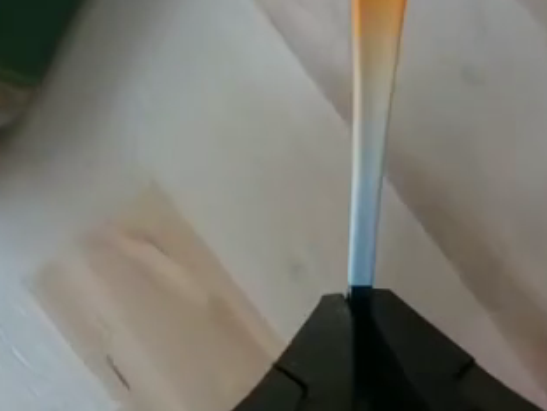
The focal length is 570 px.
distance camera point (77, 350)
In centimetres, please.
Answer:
14.2
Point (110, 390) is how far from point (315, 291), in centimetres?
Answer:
5.8
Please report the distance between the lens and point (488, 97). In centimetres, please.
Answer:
12.5
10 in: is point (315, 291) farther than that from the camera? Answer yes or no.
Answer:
No.
